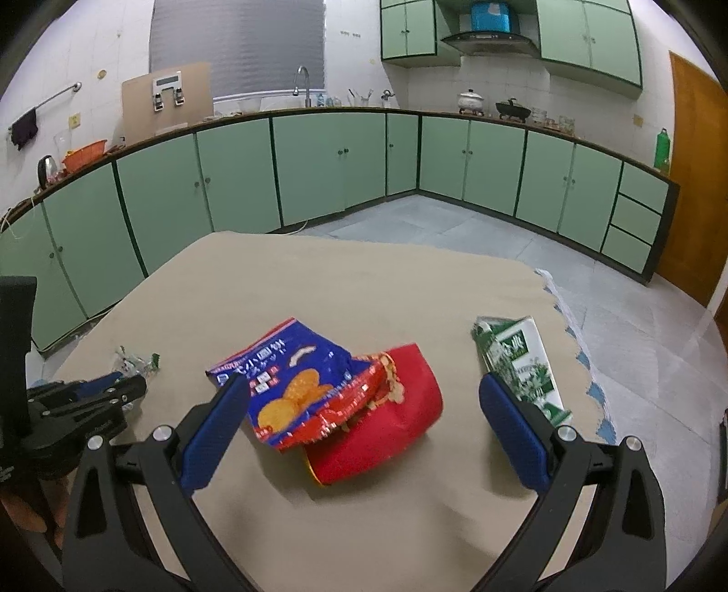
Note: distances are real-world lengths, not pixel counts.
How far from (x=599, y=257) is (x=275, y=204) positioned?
2109 millimetres

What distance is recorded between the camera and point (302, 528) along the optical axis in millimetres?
108

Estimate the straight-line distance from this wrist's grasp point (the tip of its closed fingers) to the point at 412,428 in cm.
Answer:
3.4

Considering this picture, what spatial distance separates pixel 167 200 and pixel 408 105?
2465 millimetres

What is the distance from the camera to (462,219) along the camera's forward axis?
6.047ft

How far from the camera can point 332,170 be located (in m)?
1.612

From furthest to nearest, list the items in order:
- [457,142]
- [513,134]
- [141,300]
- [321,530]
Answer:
[457,142] → [513,134] → [141,300] → [321,530]

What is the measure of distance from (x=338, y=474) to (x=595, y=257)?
2.059 m

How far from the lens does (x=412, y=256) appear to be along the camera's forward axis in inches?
13.27

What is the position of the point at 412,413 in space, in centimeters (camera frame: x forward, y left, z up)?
(12.7, -2.2, -5.6)

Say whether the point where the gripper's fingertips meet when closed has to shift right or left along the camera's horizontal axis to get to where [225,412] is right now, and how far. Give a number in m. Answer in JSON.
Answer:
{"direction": "left", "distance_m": 0.050}

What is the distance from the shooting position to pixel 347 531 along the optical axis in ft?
0.355

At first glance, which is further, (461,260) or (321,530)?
(461,260)

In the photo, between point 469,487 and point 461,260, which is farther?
point 461,260

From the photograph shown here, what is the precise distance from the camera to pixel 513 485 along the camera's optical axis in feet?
0.398

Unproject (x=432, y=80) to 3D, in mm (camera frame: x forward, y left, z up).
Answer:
(2064, -638, 2133)

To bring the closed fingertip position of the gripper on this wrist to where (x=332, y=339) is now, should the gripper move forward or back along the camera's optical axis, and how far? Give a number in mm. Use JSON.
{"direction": "forward", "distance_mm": 99}

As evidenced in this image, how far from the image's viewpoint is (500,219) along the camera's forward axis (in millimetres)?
1870

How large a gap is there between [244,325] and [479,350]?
0.682 ft

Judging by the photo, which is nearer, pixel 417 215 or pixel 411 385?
pixel 411 385

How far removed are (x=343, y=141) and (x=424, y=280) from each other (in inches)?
63.52

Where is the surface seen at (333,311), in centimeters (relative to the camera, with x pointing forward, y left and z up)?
(25.5, 3.1, -1.2)

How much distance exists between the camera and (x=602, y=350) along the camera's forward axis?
0.800m

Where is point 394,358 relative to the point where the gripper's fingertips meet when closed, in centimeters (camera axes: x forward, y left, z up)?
(2.4, -1.4, 0.3)

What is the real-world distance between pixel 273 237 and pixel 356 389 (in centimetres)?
32.6

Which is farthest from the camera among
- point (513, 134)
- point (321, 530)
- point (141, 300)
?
point (513, 134)

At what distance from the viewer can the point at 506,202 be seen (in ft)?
5.807
